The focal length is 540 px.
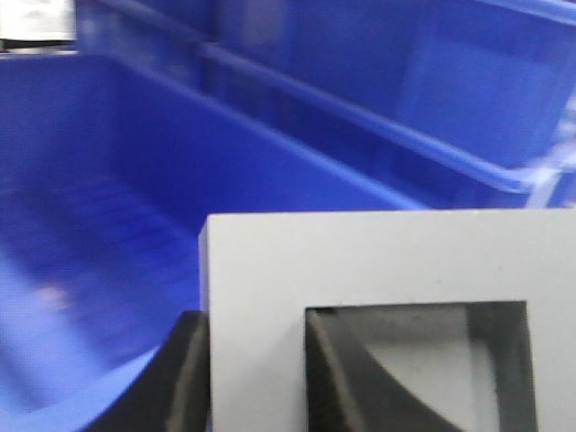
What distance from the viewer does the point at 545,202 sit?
1.902 ft

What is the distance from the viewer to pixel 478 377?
12.9cm

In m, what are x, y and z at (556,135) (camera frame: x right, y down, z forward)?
(0.267, -0.081, 0.561)

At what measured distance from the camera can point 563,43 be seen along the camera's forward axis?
488 mm

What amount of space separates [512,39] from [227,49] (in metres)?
0.40

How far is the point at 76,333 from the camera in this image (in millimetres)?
474

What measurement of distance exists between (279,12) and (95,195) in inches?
13.01

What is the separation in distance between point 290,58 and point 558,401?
627 mm

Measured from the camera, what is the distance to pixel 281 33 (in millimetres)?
689

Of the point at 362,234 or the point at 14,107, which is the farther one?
the point at 14,107

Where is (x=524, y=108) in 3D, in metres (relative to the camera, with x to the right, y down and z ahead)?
(0.221, -0.101, 0.523)

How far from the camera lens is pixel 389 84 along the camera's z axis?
0.61m

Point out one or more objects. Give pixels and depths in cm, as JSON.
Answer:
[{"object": "blue bin", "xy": [43, 220], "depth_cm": 61.6}]

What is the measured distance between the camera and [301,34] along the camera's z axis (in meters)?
0.67

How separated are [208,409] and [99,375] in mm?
375

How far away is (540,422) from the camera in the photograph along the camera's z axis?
0.394 ft

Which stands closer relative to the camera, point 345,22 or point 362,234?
point 362,234

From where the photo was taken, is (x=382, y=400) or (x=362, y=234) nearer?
(x=382, y=400)
